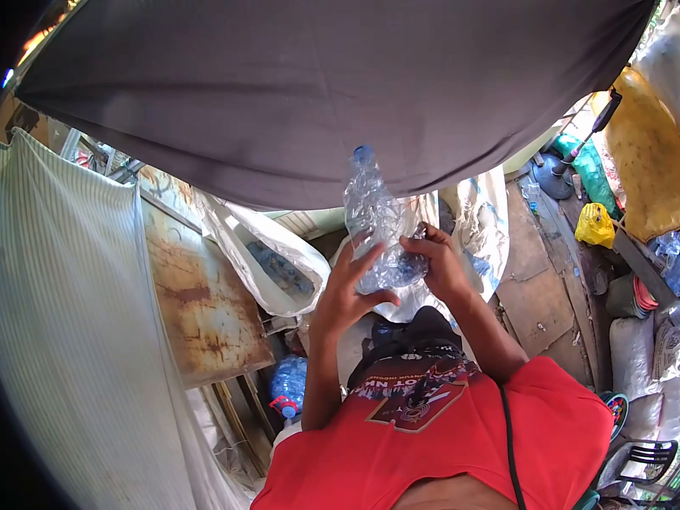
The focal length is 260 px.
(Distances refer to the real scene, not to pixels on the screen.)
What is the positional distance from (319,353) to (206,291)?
79.5 centimetres

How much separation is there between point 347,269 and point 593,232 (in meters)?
1.92

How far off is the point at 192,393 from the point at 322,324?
83.6cm

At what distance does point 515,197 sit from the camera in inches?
55.72

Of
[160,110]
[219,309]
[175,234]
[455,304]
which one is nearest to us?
[455,304]

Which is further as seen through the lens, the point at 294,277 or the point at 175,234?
the point at 294,277

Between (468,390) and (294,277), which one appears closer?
(468,390)

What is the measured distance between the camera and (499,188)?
3.092 feet

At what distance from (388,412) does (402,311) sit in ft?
3.44

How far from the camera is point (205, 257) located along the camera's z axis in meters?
1.05

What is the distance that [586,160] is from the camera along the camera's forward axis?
3.924ft

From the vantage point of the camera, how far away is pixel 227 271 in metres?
1.23

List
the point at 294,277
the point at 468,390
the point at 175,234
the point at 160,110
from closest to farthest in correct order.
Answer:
the point at 468,390 < the point at 160,110 < the point at 175,234 < the point at 294,277

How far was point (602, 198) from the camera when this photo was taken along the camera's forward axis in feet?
3.83

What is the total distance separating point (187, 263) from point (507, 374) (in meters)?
1.06

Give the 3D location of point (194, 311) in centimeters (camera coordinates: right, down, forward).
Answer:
(-53.7, 21.0, 83.4)

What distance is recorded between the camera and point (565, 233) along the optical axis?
134.2 centimetres

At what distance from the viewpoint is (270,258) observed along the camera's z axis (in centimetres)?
128.9

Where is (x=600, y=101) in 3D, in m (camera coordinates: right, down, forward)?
(1.529, -0.912, 0.739)

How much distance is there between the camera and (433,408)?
0.26m

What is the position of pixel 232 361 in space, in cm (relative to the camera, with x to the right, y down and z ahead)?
(-44.2, 42.5, 92.2)

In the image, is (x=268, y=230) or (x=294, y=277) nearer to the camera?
(x=268, y=230)

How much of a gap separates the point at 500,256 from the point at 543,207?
759 millimetres
